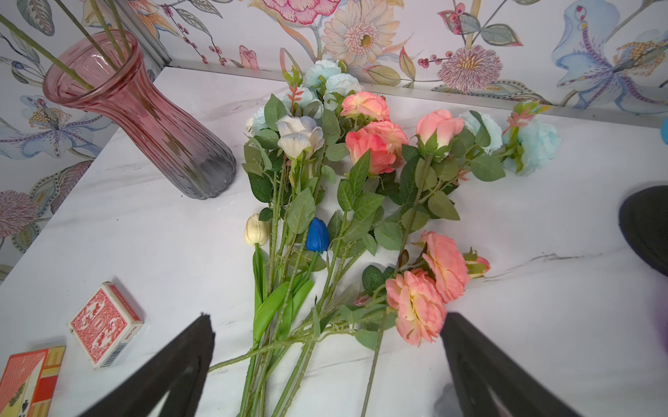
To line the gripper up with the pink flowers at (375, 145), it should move 0.060 meters to the right and 0.014 meters up.
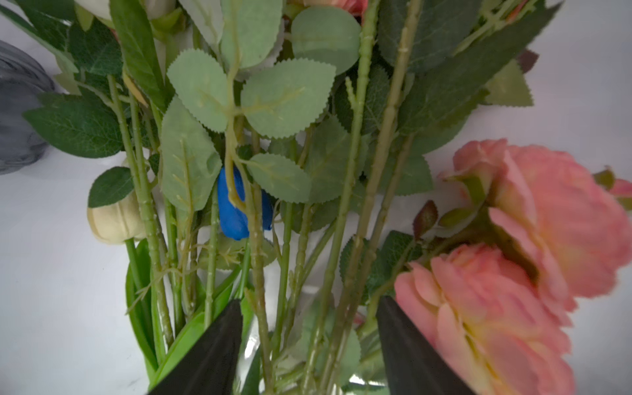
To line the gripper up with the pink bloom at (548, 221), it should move 0.083 meters to the right and 0.044 meters up.
